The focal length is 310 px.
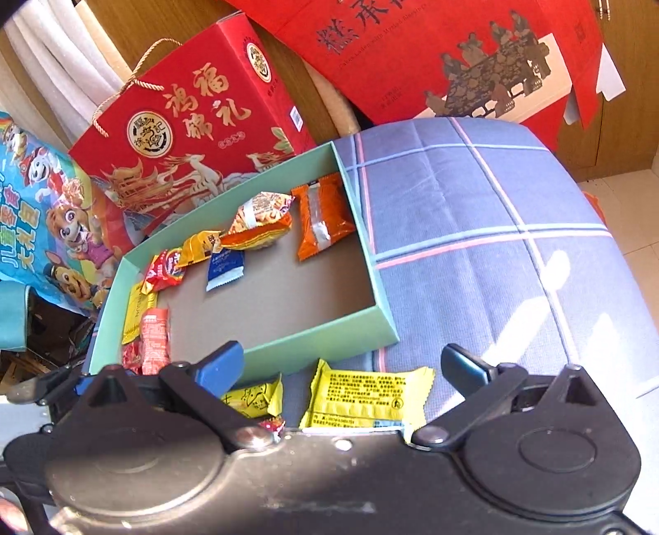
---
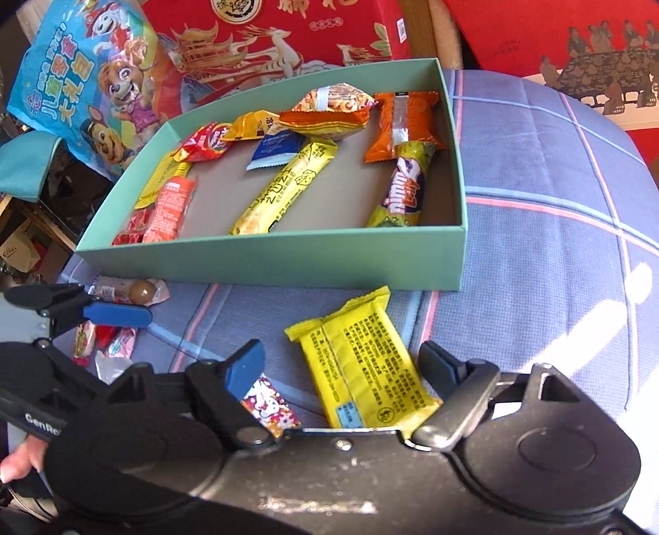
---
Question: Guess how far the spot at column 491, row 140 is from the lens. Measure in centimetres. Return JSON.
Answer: {"result_cm": 24.5}

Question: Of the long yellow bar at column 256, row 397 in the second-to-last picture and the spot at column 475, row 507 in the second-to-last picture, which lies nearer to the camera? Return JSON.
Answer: {"result": "spot at column 475, row 507 in the second-to-last picture"}

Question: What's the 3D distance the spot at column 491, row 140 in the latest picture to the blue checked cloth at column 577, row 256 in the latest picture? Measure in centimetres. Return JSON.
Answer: {"result_cm": 14.0}

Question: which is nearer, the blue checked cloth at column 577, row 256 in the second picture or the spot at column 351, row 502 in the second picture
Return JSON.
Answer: {"result": "spot at column 351, row 502 in the second picture"}

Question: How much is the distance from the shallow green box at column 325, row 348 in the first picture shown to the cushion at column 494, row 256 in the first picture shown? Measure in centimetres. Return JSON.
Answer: {"result_cm": 16.5}

